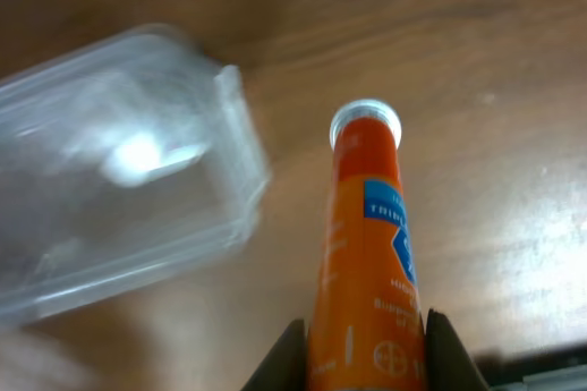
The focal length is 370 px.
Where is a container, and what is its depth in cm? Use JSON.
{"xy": [128, 171], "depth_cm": 31.9}
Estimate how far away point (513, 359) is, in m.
0.363
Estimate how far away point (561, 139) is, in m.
0.296
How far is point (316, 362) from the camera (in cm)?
7.4
